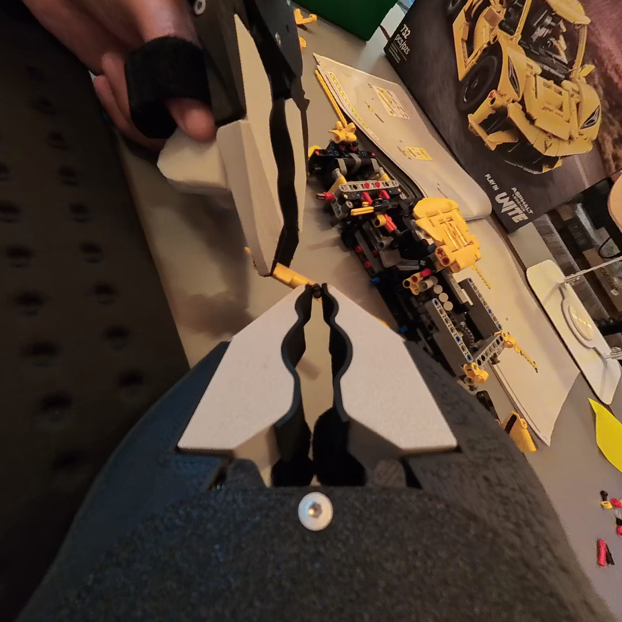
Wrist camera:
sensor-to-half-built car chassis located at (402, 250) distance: 10 inches
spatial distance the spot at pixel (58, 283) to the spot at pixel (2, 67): 5 inches
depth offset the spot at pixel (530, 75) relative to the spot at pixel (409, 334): 5 inches
